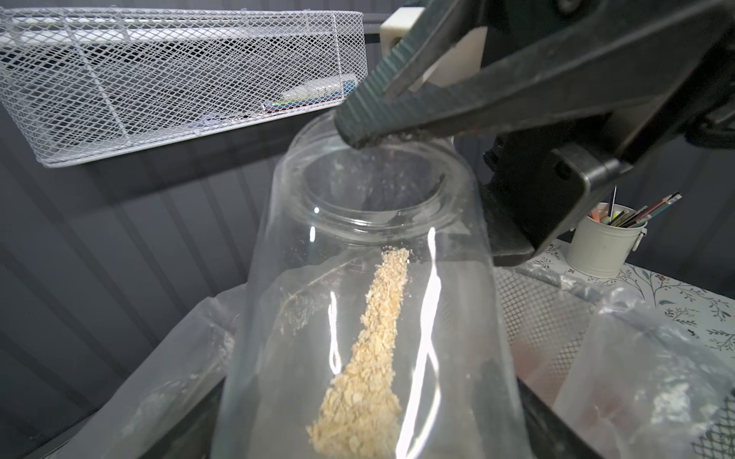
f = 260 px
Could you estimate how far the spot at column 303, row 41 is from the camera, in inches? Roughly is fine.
15 in

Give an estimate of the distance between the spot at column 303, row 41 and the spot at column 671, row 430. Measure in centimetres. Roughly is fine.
47 cm

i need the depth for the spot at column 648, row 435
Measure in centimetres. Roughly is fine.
10 cm

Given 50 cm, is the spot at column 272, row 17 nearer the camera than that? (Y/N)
Y

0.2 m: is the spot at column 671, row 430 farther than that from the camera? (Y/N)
N

